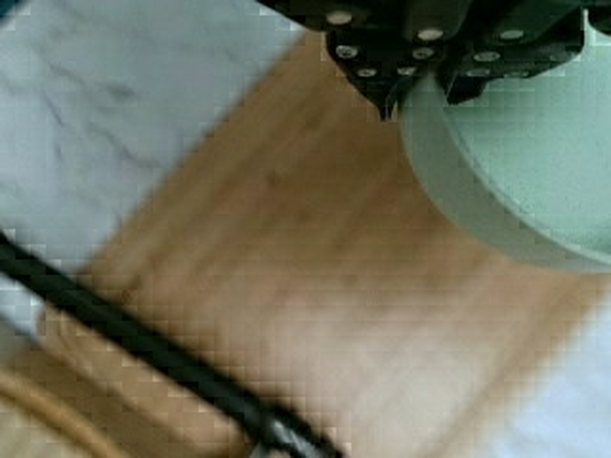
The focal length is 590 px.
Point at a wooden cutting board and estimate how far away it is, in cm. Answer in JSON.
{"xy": [289, 258], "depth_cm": 41.8}
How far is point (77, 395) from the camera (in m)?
0.36
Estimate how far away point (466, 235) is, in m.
0.41
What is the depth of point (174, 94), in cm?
46.7
